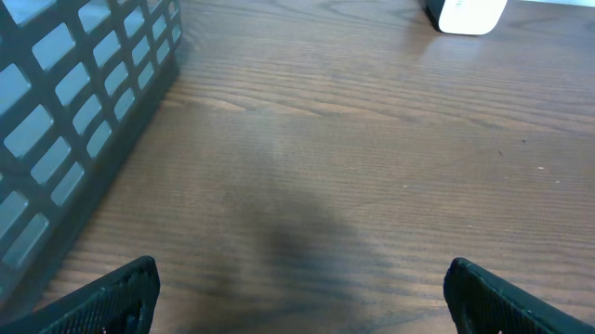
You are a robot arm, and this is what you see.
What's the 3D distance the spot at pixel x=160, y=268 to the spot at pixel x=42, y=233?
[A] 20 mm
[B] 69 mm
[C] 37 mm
B
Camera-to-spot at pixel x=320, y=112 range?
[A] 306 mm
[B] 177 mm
A
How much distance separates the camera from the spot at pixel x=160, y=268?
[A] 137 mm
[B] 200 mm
B
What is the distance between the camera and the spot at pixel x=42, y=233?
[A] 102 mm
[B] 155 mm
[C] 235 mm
B
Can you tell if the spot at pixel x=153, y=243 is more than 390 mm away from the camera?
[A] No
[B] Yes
A
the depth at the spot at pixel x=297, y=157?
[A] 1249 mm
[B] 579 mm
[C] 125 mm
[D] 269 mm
D
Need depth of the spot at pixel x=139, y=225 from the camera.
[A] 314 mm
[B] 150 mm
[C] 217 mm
C
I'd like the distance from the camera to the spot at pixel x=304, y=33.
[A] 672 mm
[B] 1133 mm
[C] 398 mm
C
